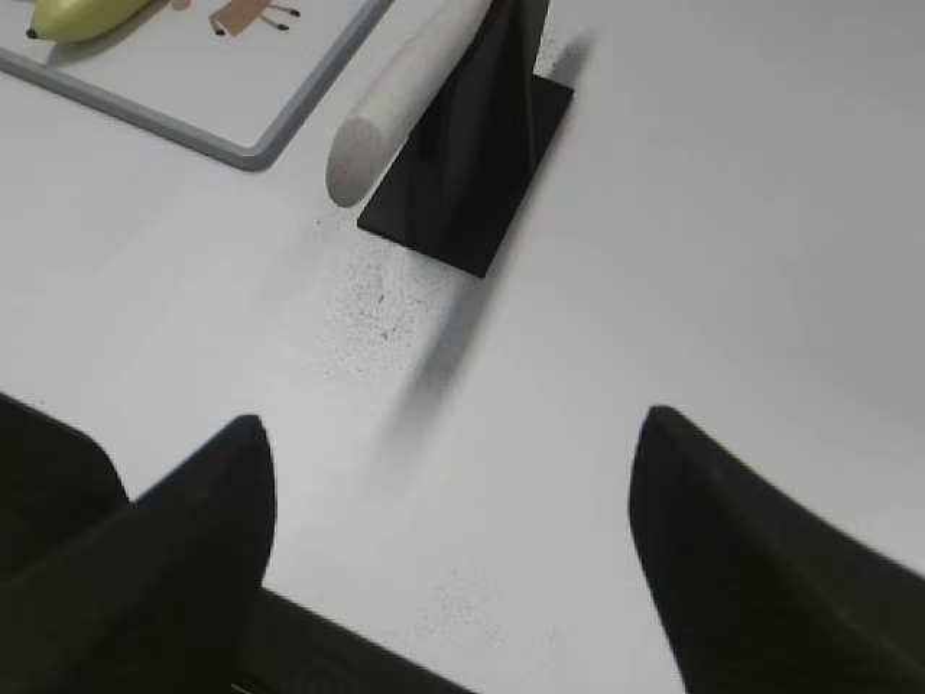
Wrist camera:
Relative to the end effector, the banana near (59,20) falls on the left.
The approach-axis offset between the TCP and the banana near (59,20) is 0.34 meters.
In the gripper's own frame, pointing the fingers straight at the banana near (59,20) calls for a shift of 0.22 meters left and 0.06 meters up.
